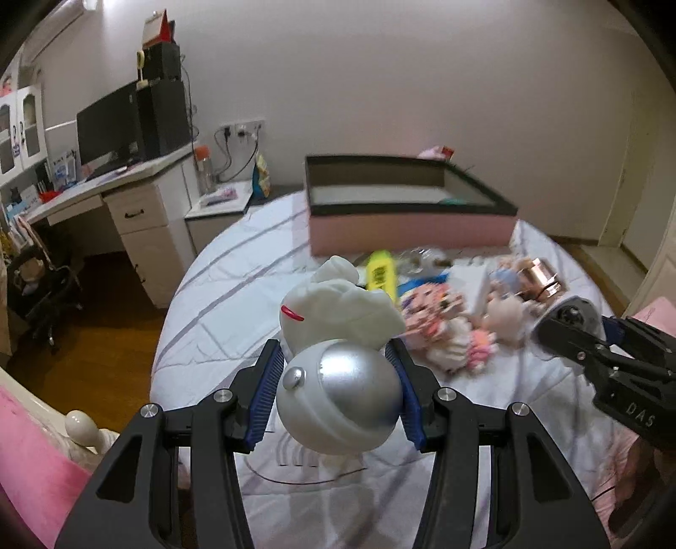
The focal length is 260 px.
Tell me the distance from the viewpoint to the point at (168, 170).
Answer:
85.7 centimetres
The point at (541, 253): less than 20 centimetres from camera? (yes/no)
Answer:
no
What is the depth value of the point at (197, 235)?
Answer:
109.5 centimetres
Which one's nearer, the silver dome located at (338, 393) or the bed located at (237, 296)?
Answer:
the silver dome
